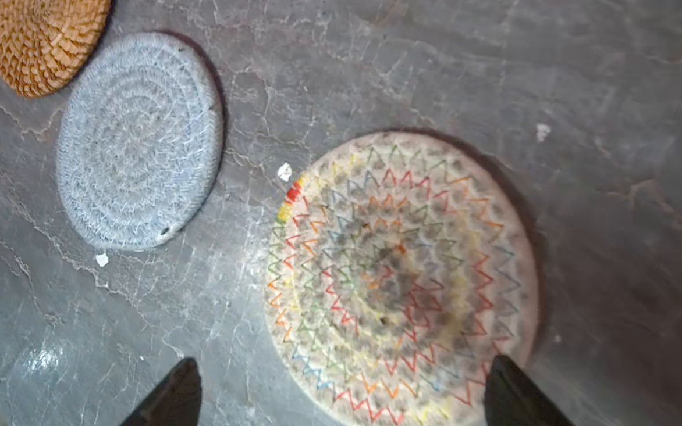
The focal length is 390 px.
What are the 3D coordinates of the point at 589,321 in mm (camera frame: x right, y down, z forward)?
(83, 33, 136)

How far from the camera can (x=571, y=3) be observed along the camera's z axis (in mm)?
133

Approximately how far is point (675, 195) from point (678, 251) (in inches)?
0.65

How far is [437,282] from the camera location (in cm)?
14.9

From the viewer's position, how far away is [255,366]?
18.0cm

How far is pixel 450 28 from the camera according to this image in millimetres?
148

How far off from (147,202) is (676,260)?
0.698ft

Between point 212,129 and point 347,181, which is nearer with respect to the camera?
point 347,181

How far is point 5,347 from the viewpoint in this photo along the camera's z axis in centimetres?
23.9

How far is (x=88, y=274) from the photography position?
216 mm

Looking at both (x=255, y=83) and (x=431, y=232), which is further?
(x=255, y=83)

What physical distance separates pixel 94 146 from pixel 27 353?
0.394 feet

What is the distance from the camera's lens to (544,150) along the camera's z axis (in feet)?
0.455

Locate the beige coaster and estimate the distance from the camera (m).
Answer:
(403, 281), 0.153 m

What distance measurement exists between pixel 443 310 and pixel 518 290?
0.027m

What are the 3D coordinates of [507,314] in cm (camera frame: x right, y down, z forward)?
(5.7, 3.2, 14.2)

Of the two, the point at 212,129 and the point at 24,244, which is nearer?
the point at 212,129

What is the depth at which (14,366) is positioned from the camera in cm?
23.6
